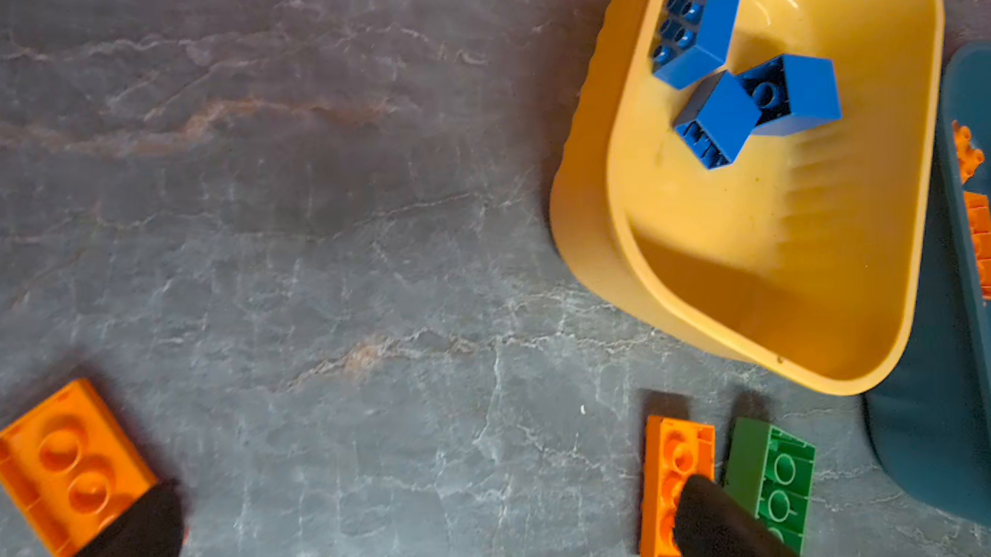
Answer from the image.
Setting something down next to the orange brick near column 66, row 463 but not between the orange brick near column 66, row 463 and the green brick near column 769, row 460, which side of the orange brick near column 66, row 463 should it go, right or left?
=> Left
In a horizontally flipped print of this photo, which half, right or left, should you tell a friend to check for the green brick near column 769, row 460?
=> Left
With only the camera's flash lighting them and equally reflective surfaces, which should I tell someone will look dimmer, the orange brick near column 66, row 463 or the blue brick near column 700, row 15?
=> The blue brick
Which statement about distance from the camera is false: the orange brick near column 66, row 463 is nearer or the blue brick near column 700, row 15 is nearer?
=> The blue brick is nearer
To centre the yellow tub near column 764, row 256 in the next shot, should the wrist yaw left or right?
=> Right
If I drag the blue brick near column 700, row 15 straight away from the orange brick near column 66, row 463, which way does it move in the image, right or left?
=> Right
